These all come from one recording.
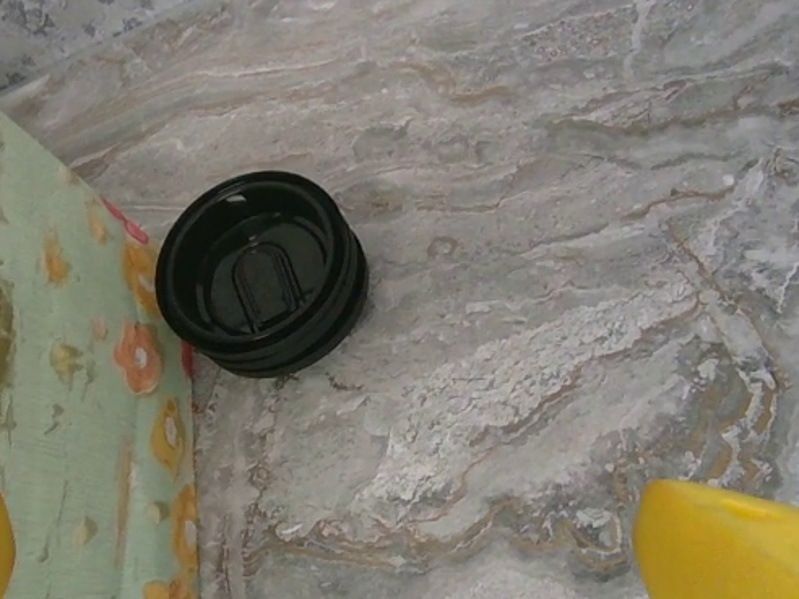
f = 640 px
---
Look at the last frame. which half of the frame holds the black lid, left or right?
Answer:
Left
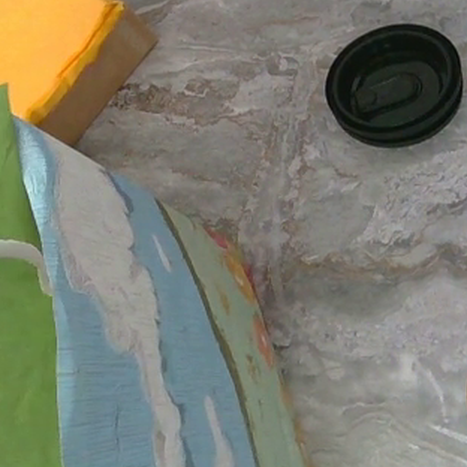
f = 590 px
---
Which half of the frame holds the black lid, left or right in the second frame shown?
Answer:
Right
